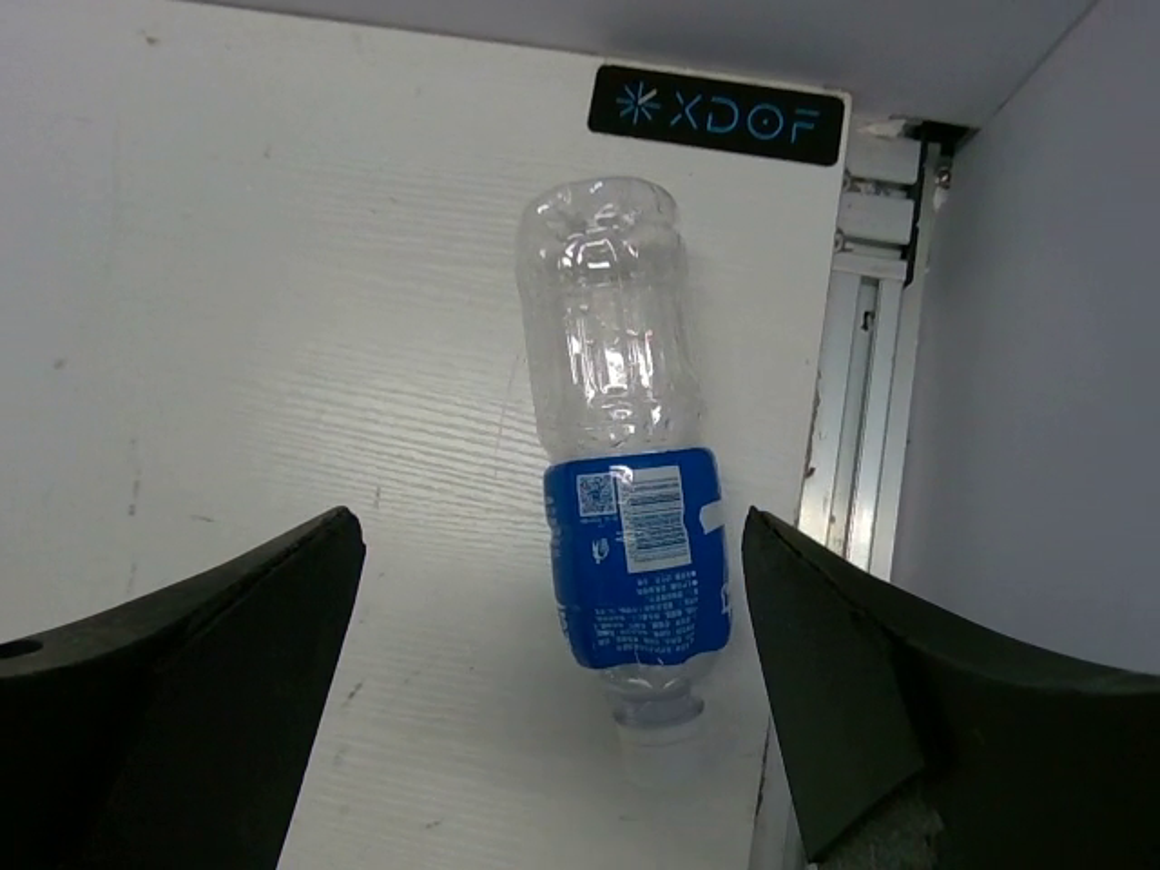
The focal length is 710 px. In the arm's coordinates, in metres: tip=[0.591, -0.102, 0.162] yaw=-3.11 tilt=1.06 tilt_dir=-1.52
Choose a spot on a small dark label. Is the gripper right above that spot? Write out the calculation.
Small dark label: at (642, 104)
Where the gripper would land: (570, 540)
Gap right in the image ≈ 0.026 m
Gap up in the image ≈ 0.194 m
Image right, in the arm's axes = (cos(yaw), sin(yaw)) = (cos(-3.11), sin(-3.11)) = (-1.000, -0.032)
Image up, in the arm's axes = (-sin(yaw), cos(yaw)) = (0.032, -1.000)
Move = gap right × image right + gap up × image up = 0.026 × (-1.000, -0.032) + 0.194 × (0.032, -1.000) = (-0.020, -0.195) m
New position = tip + move = (0.591, -0.102) + (-0.020, -0.195) = (0.571, -0.297) m
Length of the move = √((-0.020)² + (-0.195)²) = 0.196 m
Lined up (within 0.02 m)? 0.196 ≥ 0.02, so no
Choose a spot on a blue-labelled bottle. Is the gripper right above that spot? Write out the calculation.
Blue-labelled bottle: at (629, 481)
Where the gripper would land: (570, 540)
Gap right in the image ≈ 0.019 m
Gap up in the image ≈ 0.019 m
Image right, in the arm's axes = (cos(yaw), sin(yaw)) = (cos(-3.11), sin(-3.11)) = (-1.000, -0.032)
Image up, in the arm's axes = (-sin(yaw), cos(yaw)) = (0.032, -1.000)
Move = gap right × image right + gap up × image up = 0.019 × (-1.000, -0.032) + 0.019 × (0.032, -1.000) = (-0.018, -0.020) m
New position = tip + move = (0.591, -0.102) + (-0.018, -0.020) = (0.573, -0.122) m
Length of the move = √((-0.018)² + (-0.020)²) = 0.027 m
Lined up (within 0.02 m)? 0.027 ≥ 0.02, so no
